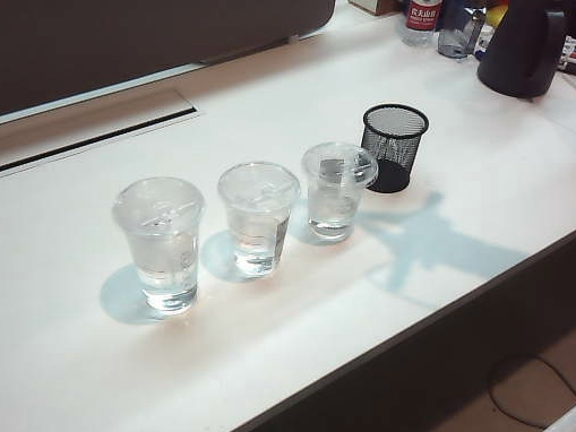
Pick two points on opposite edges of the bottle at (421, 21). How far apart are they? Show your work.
Actual span ≈ 6.4 cm
Edges: (405, 17), (434, 25)
Apparent span = √((434 - 405)² + (25 - 17)²) = 30 px
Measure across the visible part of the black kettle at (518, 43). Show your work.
Actual span ≈ 11.9 cm
Edges: (494, 34), (558, 58)
Apparent span = √((558 - 494)² + (58 - 34)²) = 68 px
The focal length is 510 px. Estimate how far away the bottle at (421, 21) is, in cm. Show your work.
Distance = focal length · actual span / apparent span = 510 · 6.4 / 30 = 108.8 cm
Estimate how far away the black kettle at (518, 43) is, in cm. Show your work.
Distance = focal length · actual span / apparent span = 510 · 11.9 / 68 = 89.2 cm
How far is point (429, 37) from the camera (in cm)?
111.6
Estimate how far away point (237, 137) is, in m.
0.887
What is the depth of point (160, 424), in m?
0.529
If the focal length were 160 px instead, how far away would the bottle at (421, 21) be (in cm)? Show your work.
Distance = focal length · actual span / apparent span = 160 · 6.4 / 30 = 34.1 cm
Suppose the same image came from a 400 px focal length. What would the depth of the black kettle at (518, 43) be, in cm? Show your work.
Distance = focal length · actual span / apparent span = 400 · 11.9 / 68 = 70.0 cm
